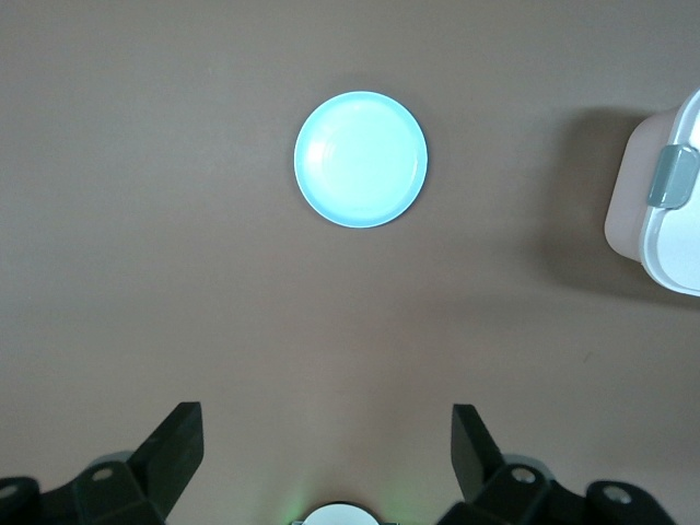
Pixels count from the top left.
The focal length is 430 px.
> So is the empty light blue plate seen at (361, 160) further from the camera than 0.27 m, would you say? (Y/N)
Y
> what is distance of the point at (673, 341) to the camera
Use m.
0.633 m
> I need the actual distance from the point at (359, 66) to the empty light blue plate seen at (361, 160), not the on-screen one. Use m.
0.128 m
> What's the distance to the point at (84, 398) from the camera position, in m?
0.706 m
> From the camera's point of view, which is nearer: the point at (359, 66) or the point at (403, 408)?
the point at (359, 66)
> Depth of the point at (555, 301) from the viewer, in m?
0.631 m
> Length of the straight line joining the point at (84, 398) and the point at (351, 342), in m?
0.463 m
> Estimate, in the real 3D scene, the distance from the point at (406, 410) to the point at (555, 301). Use m.
0.285 m
